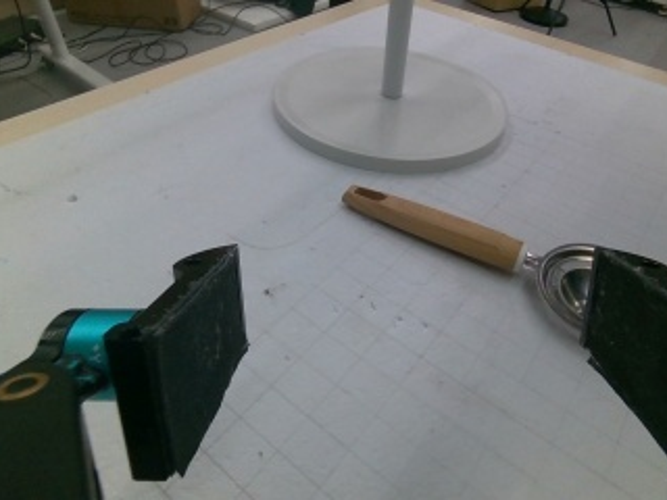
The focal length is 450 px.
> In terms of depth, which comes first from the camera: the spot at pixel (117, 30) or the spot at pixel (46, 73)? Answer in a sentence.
Comparing the spot at pixel (117, 30) and the spot at pixel (46, 73), the smaller distance from the camera belongs to the spot at pixel (46, 73).
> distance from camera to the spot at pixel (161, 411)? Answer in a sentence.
The distance from the camera to the spot at pixel (161, 411) comes out to 6.8 cm.
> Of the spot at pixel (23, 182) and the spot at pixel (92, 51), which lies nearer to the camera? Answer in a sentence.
From the camera's viewpoint, the closer of the spot at pixel (23, 182) and the spot at pixel (92, 51) is the spot at pixel (23, 182).
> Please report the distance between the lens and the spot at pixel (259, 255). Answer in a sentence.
The spot at pixel (259, 255) is at a depth of 27.6 cm.
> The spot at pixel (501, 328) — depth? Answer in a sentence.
Seen from the camera, the spot at pixel (501, 328) lies at a depth of 24.1 cm.
